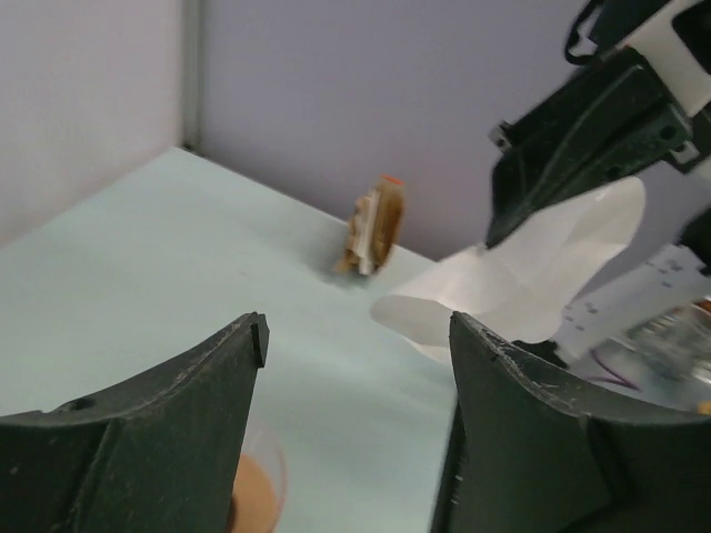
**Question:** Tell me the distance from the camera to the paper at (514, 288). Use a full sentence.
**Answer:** From the viewpoint of this photo, the paper at (514, 288) is 20.2 centimetres away.

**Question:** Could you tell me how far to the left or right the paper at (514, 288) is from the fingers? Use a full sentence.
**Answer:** Centering the tool tip on the paper at (514, 288) calls for a sideways translation of 7.5 centimetres right.

